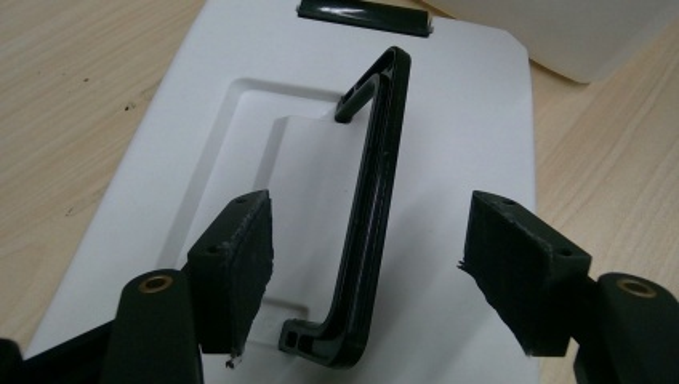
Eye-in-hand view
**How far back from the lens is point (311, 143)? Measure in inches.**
approx. 6.1 in

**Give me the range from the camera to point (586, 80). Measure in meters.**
approx. 0.191 m

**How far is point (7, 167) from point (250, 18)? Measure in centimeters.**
approx. 14.7 cm

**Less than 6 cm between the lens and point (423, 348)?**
no

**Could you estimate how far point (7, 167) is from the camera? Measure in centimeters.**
approx. 17.7 cm

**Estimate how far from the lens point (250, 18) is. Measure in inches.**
approx. 7.2 in

